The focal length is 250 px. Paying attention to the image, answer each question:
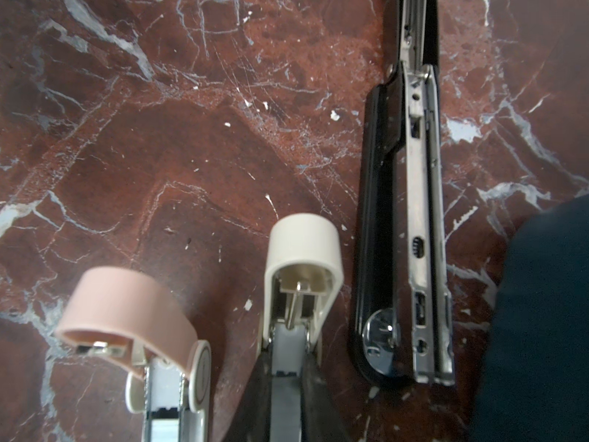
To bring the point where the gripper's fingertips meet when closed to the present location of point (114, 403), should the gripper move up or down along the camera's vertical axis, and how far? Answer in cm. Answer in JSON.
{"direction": "down", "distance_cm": 3.2}

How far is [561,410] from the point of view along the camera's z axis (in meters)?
0.08

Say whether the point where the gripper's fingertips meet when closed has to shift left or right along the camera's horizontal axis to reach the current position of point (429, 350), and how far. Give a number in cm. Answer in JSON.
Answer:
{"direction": "right", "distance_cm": 5.8}

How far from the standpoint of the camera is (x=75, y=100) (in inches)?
5.68

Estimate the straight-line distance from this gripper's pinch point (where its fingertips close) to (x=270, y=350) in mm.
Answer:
7

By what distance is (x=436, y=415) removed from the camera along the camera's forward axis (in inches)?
4.93

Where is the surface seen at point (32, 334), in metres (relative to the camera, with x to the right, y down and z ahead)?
(-0.132, 0.054, 0.118)

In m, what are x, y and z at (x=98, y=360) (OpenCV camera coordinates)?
(-0.098, 0.065, 0.119)

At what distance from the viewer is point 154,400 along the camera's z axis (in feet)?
0.33

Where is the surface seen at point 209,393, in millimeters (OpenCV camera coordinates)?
(-42, 79, 120)

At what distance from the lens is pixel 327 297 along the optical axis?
0.247 feet

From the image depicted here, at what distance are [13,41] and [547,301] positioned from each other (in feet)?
1.02

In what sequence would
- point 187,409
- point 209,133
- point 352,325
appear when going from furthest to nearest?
point 209,133
point 352,325
point 187,409

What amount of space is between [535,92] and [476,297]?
0.13 meters

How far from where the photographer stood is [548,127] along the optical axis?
0.16 meters

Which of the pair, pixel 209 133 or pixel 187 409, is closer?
pixel 187 409

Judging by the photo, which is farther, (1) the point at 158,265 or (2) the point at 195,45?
(2) the point at 195,45

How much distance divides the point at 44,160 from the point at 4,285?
2.59 inches

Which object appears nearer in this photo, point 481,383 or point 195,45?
point 481,383

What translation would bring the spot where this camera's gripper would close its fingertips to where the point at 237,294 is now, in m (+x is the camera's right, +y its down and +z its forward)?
(-0.024, -0.015, 0.036)

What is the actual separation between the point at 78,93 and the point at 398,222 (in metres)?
0.20

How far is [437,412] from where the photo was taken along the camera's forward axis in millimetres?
125

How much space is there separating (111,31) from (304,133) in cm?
14.0

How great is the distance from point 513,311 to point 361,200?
0.08 metres

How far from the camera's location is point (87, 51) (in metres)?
0.15

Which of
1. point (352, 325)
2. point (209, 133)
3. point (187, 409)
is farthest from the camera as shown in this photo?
point (209, 133)

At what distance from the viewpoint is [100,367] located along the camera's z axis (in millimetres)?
118
